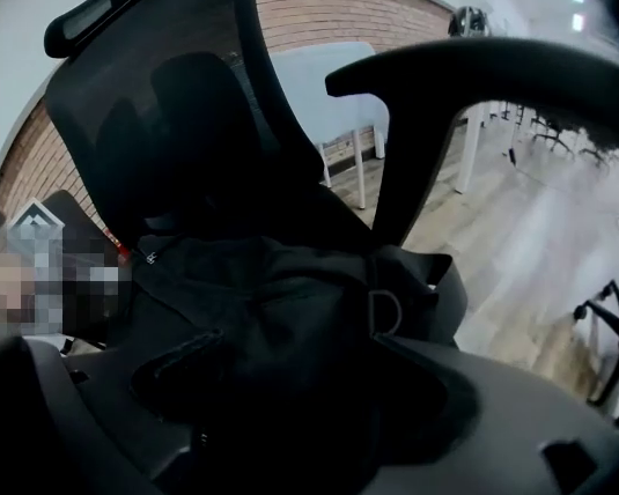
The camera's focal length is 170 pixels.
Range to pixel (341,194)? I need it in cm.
109.7 centimetres

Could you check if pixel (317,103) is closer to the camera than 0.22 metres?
nope

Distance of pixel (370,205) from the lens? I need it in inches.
38.4 inches

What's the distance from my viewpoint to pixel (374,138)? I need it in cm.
124.3 centimetres

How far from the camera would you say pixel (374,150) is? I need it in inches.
51.6 inches

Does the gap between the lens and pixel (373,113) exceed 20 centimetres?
yep

